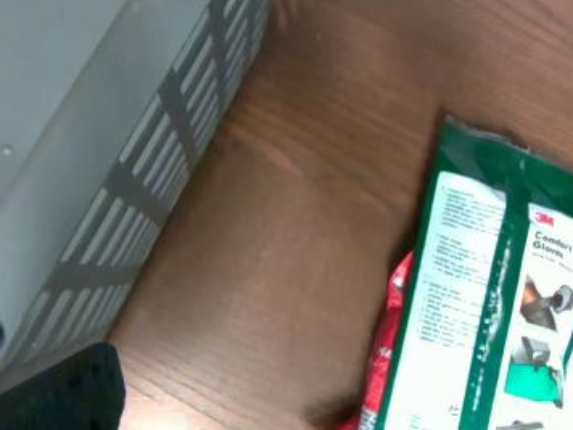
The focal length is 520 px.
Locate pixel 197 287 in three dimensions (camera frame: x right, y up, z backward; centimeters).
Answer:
(-6.1, -5.0, -38.1)

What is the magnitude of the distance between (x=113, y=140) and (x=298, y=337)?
0.230 meters

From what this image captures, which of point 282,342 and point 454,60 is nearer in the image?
point 282,342

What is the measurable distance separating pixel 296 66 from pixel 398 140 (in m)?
0.098

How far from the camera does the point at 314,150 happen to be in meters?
0.398

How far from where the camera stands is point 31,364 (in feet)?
0.701

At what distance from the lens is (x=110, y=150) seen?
7.44 inches

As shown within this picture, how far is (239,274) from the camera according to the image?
0.383 meters

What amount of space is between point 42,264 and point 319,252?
0.230m

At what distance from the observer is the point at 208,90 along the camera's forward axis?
275 millimetres

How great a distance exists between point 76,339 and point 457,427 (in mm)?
228

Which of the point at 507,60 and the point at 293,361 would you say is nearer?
the point at 293,361

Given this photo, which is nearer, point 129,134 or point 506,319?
point 129,134

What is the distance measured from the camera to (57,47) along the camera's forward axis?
399mm

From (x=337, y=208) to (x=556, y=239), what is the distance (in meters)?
0.160

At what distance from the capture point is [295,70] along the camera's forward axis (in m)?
0.407

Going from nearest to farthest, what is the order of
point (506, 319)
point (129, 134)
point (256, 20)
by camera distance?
point (129, 134), point (256, 20), point (506, 319)

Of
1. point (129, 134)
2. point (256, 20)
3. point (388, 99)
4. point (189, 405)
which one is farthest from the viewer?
point (388, 99)

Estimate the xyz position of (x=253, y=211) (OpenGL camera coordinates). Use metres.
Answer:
(-0.023, 0.003, -0.390)

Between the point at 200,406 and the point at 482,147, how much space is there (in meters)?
0.270

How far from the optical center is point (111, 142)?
18.9cm

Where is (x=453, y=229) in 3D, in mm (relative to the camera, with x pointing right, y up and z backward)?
(115, -10, -351)

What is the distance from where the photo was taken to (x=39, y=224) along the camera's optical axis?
18.4cm
